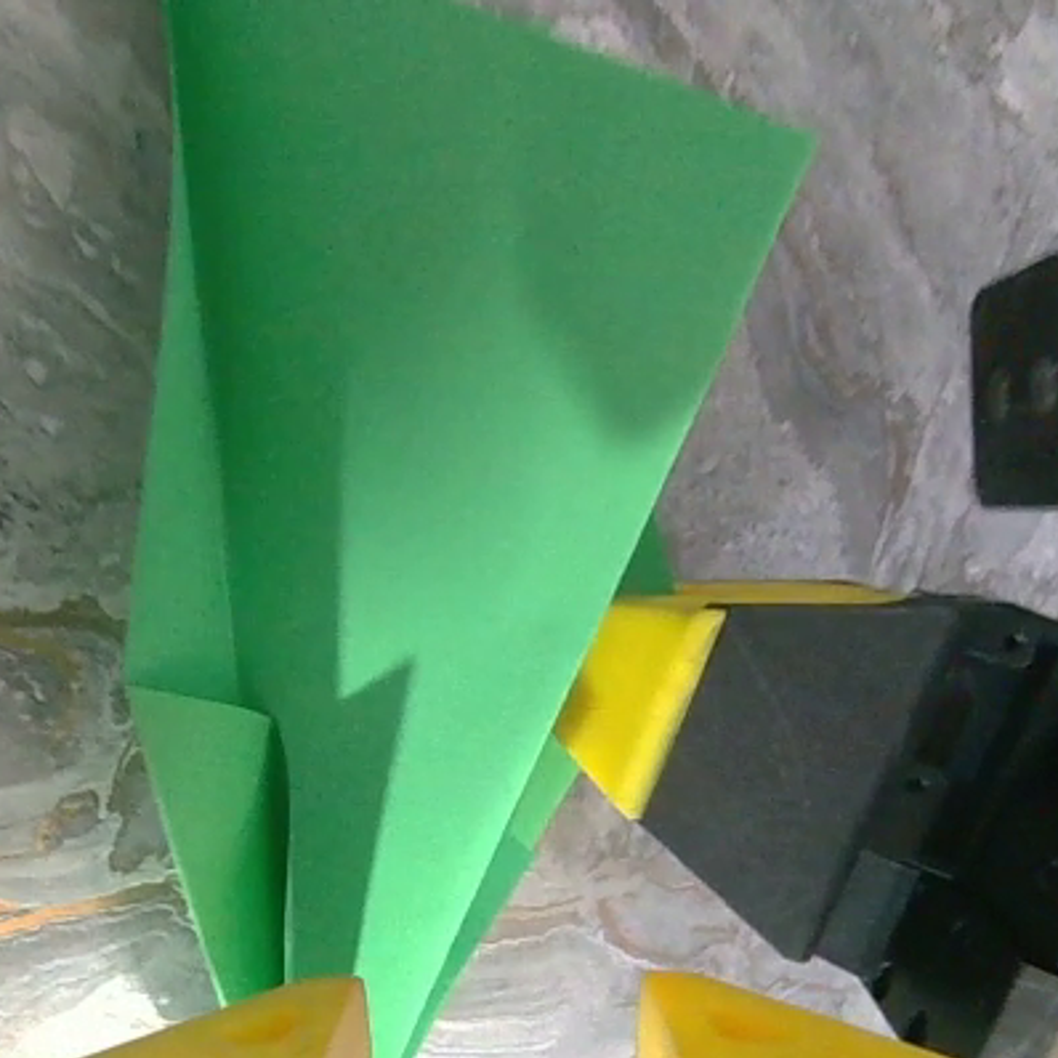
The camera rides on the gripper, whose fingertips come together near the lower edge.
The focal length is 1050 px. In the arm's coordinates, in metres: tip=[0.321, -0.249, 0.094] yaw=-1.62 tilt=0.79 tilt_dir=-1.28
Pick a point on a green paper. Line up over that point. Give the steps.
Green paper: pixel (466, 245)
Going straight down, the gripper lands at: (155, 824)
Gap right in the picture ≈ 0.023 m
Gap up in the picture ≈ 0.073 m
Picture right, in the arm's axes = (cos(yaw), sin(yaw)) = (cos(-1.62), sin(-1.62)) = (-0.049, -0.999)
Picture up, in the arm's axes = (-sin(yaw), cos(yaw)) = (0.999, -0.049)
Move = gap right · picture right + gap up · picture up = 0.023 · (-0.049, -0.999) + 0.073 · (0.999, -0.049) = (0.072, -0.027) m
Goal = tip + move = (0.321, -0.249) + (0.072, -0.027) = (0.393, -0.276) m
Length of the move = √(0.072² + (-0.027)²) = 0.077 m
Already lined up (within 0.02 m)? 0.077 ≥ 0.02, so no
